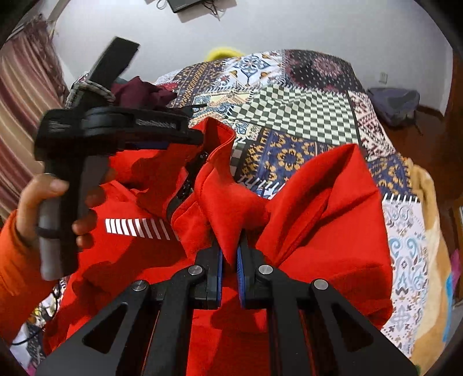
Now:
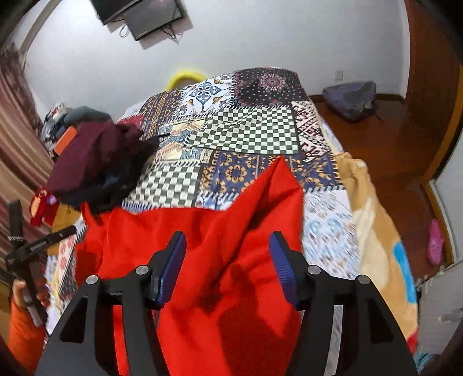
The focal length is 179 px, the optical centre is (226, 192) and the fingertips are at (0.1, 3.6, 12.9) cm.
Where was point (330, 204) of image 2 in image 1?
[408, 218]
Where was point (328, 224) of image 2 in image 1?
[408, 245]
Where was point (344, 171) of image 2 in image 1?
[414, 181]
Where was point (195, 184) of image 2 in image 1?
[237, 164]
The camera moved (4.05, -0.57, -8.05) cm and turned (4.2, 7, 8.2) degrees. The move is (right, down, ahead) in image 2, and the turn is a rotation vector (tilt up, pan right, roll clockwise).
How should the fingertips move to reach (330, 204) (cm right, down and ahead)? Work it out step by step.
Same point in image 1: (408, 218)
Lens distortion: too large to triangulate
Estimated depth ≈ 21.6 cm
Right of the camera ≈ 14.3 cm
Down from the camera ≈ 1.6 cm
Offset = (right, down, depth) - fingertips = (14.3, 1.6, 21.6) - (0.1, 3.6, 12.9) = (14.2, -2.0, 8.7) cm
If I closed now, would that point be between the fingertips? no
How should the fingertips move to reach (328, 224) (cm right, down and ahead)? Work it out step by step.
Same point in image 1: (408, 245)
Lens distortion: too large to triangulate
Estimated depth ≈ 19.7 cm
Right of the camera ≈ 12.9 cm
Down from the camera ≈ 4.0 cm
Offset = (right, down, depth) - fingertips = (12.9, 4.0, 19.7) - (0.1, 3.6, 12.9) = (12.8, 0.4, 6.8) cm
If I closed now, would that point be between the fingertips? no
